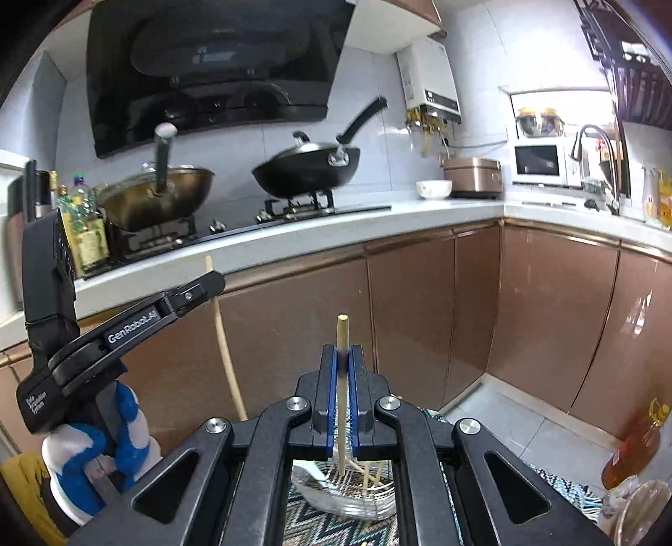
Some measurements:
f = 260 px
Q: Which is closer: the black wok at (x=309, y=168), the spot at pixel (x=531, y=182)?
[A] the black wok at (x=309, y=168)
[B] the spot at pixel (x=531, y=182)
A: A
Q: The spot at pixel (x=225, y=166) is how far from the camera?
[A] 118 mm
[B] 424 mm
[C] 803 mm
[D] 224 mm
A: C
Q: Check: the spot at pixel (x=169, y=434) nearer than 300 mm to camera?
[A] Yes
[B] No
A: B
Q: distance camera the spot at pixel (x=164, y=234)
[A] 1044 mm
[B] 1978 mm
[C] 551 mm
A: C
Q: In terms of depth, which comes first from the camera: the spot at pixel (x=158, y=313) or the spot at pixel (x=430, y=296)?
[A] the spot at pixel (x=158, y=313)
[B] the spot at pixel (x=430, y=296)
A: A
